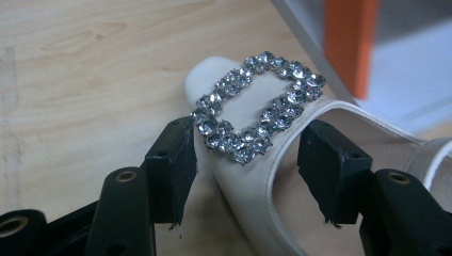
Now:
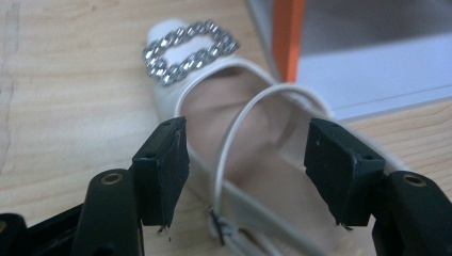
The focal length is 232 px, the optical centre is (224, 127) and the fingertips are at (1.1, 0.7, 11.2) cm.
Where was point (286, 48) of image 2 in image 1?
[352, 49]
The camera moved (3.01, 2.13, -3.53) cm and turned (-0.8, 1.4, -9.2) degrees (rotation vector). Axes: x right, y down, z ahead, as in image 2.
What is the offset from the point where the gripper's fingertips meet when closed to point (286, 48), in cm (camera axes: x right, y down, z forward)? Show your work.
In image 1: (352, 49)
Lens distortion: small
Corrected for the turn = (352, 49) rotated by (0.8, -1.4, 9.2) degrees = (356, 67)
Disparity in x = 356 - 286 = 70 px
Pixels from centre = 356 - 224 = 132 px
Depth = (focal length * move right - pixels from centre * move ahead) / disparity = (232 * 3.01 - 132 * (-3.53)) / 70 = (698.32 - (-465.96)) / 70 = 1164.28 / 70 = 16.6 cm
Right of the camera = (x - centre x) * depth / focal length = (286 - 224) * 16.6 / 232 = 4.4 cm
Down from the camera = (y - centre y) * depth / focal length = (48 - 127) * 16.6 / 232 = -5.7 cm
From the fingertips = (right, down, depth) - fingertips = (4.4, -5.7, 16.6) - (1.1, 0.7, 11.2) = (3.3, -6.4, 5.4) cm
If I closed now, would that point be between the fingertips? no
